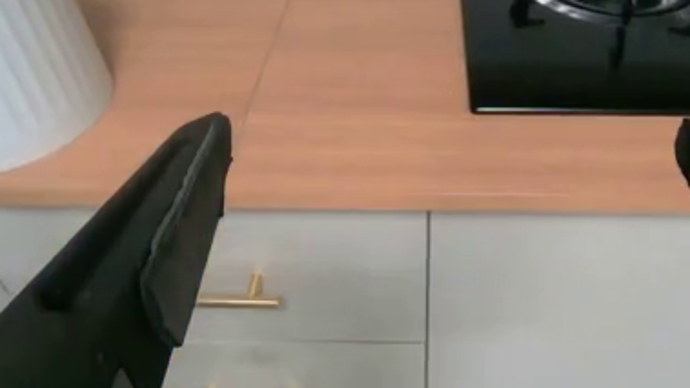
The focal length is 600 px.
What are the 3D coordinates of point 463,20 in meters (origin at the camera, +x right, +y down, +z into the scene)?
(0.121, -0.176, 0.585)

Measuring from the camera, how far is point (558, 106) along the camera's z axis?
486 mm

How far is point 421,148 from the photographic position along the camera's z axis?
1.533 ft

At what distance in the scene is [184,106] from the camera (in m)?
0.522

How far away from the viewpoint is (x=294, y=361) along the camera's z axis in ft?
2.297

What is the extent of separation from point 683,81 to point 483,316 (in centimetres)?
29.0

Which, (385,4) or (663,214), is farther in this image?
(385,4)

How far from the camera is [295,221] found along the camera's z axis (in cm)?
50.8

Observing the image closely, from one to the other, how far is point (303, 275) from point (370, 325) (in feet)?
0.327

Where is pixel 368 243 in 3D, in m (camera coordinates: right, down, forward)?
(0.022, 0.042, 0.519)

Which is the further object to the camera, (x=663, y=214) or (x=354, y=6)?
(x=354, y=6)

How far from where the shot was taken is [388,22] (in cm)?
59.3

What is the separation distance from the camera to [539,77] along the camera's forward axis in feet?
1.688

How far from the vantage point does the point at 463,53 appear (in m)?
0.548

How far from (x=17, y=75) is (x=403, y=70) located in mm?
304

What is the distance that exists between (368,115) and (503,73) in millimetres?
133

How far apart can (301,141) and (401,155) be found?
3.23 inches

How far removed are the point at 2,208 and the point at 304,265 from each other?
0.259m

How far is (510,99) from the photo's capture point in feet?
1.630

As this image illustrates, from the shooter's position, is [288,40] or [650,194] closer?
[650,194]

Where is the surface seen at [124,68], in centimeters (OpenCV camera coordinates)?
(-20.3, -11.8, 57.0)
